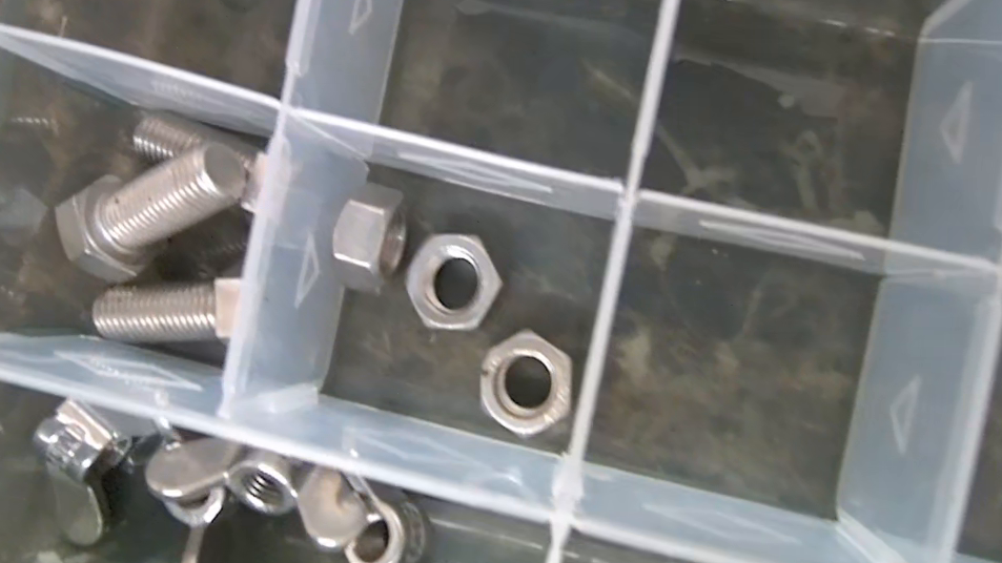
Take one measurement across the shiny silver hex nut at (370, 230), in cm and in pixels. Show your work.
Actual size ≈ 2.6 cm
Endpoints: (354, 289), (383, 186)
Size in pixels = √((383 − 354)² + (289 − 186)²) = 107 px
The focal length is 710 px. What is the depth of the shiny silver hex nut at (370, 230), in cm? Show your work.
Depth = focal length × actual size / size in pixels = 710 × 2.6 / 107 = 17.3 cm
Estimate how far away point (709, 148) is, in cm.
19.5
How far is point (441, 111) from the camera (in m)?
0.200
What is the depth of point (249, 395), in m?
0.154
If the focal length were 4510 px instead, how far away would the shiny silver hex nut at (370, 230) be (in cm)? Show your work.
Depth = focal length × actual size / size in pixels = 4510 × 2.6 / 107 = 109.6 cm
